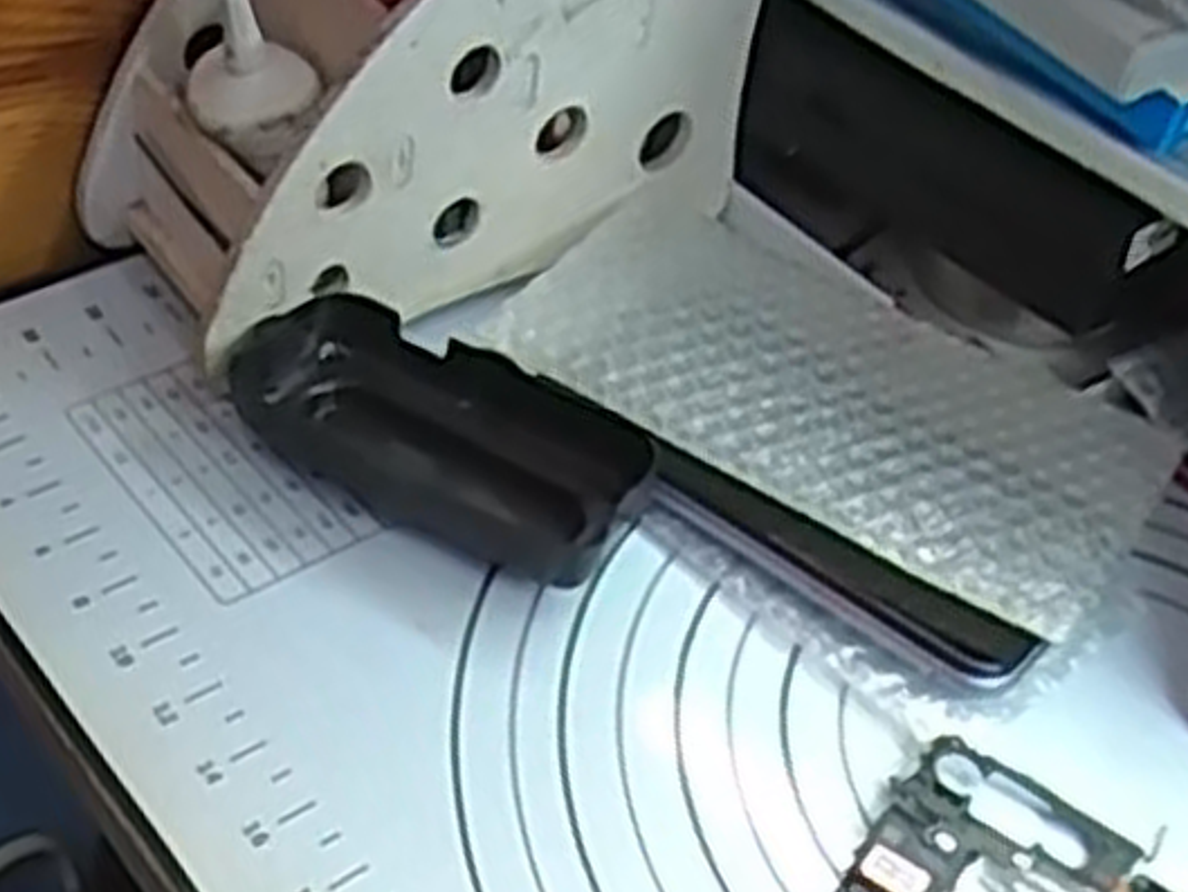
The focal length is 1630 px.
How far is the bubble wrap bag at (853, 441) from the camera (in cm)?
43.8
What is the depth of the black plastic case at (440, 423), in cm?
42.9
